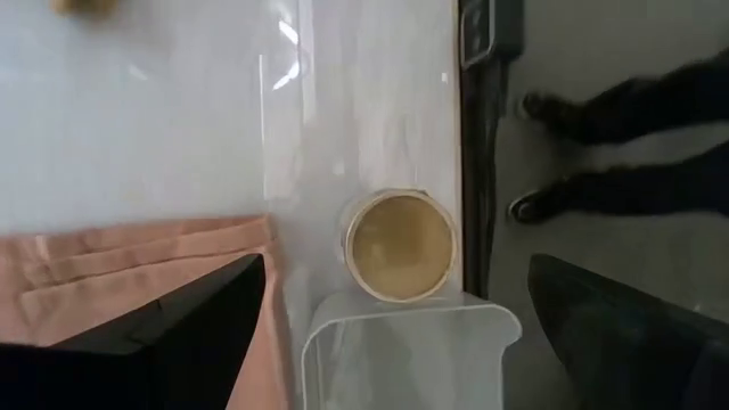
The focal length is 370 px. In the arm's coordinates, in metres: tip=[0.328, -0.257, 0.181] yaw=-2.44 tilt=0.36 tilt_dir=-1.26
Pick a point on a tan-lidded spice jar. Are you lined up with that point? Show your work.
Tan-lidded spice jar: at (401, 246)
Going straight down, the gripper lands at: (366, 243)
Error right in the picture ≈ 0.018 m
Error up in the picture ≈ -0.002 m
Picture right, in the arm's axes = (cos(yaw), sin(yaw)) = (cos(-2.44), sin(-2.44)) = (-0.764, -0.645)
Picture up, in the arm's axes = (-sin(yaw), cos(yaw)) = (0.645, -0.764)
Move = error right × picture right + error up × picture up = 0.018 × (-0.764, -0.645) + (-0.002) × (0.645, -0.764) = (-0.015, -0.010) m
New position = tip + move = (0.328, -0.257) + (-0.015, -0.010) = (0.313, -0.267) m
Distance to move = √((-0.015)² + (-0.010)²) = 0.018 m
Lined up (within 0.02 m)? 0.018 < 0.02, so yes
